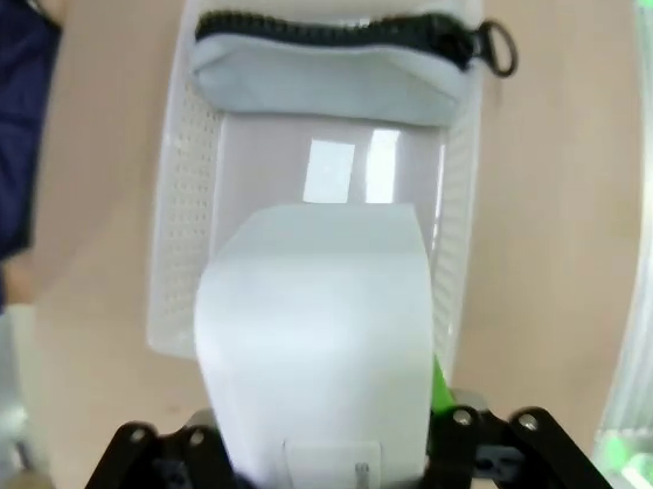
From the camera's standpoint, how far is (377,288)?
0.08 m

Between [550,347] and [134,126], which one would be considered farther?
[134,126]

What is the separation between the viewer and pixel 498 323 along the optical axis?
32.9cm

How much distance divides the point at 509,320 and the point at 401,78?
0.21 metres

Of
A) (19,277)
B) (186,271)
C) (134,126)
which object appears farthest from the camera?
(19,277)

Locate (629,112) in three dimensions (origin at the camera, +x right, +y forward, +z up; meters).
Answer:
(0.274, 0.300, 0.118)

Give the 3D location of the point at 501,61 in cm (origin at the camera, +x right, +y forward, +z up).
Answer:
(14.9, 31.5, 15.5)

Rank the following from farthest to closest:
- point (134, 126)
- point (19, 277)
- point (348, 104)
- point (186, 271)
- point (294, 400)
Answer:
point (19, 277) → point (134, 126) → point (186, 271) → point (348, 104) → point (294, 400)

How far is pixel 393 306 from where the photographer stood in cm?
7.7

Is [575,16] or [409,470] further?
[575,16]

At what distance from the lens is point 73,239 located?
1.259 ft

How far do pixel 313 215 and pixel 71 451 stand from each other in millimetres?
490

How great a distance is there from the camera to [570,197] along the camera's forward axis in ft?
1.03

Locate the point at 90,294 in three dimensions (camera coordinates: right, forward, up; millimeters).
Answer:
(-239, 383, -51)

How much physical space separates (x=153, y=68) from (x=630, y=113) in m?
0.45

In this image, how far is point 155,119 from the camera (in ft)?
1.19

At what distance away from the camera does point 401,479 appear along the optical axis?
90 mm

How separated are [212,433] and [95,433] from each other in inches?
15.88

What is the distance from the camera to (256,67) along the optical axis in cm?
27.1

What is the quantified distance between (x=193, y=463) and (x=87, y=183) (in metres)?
0.38

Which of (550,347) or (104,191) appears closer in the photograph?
(550,347)

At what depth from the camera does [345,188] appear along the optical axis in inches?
13.43

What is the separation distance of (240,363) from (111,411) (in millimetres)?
404
